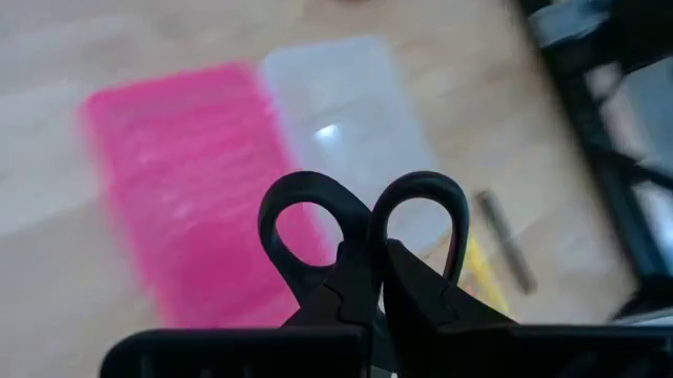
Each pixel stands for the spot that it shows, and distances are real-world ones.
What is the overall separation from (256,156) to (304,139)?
0.174 ft

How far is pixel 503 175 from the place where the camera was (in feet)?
1.49

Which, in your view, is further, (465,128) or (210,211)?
(465,128)

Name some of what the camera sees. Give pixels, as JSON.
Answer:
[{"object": "black-handled scissors", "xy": [368, 215]}]

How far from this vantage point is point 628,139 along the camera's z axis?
594 millimetres

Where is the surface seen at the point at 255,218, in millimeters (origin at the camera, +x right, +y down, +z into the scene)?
(-76, 24, 308)

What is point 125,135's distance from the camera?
27.3cm

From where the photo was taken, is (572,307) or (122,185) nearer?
(122,185)

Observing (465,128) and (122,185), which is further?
(465,128)

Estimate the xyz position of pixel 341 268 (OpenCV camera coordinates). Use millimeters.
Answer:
(0, 19, 84)

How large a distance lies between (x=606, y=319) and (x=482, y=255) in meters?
0.27

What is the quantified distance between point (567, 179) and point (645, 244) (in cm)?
18.4

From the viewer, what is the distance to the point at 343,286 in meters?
0.07

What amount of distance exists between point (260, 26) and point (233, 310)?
271mm

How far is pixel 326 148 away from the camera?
0.35 metres

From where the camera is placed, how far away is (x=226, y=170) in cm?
30.4

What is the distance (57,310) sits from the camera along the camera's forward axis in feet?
0.81

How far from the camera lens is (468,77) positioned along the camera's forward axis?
0.45 m
